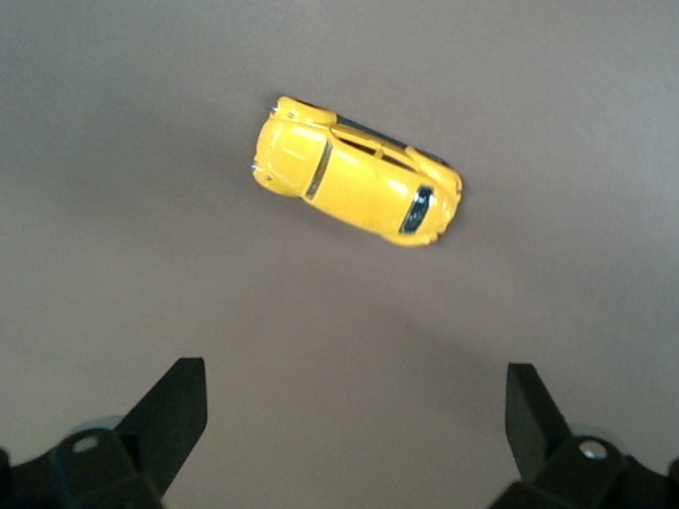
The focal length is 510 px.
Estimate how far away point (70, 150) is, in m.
0.277
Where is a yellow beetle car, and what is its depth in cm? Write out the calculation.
Location: (389, 189)
Opposite edges: (259, 133), (454, 215)
Size in the image = sqrt((454 - 259)^2 + (215 - 133)^2) = 212 px
True size ≈ 10.2 cm
Distance = focal length * true size / size in the image = 510 * 10.2 / 212 = 24.5 cm
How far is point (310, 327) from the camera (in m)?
0.293
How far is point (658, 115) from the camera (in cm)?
25.2
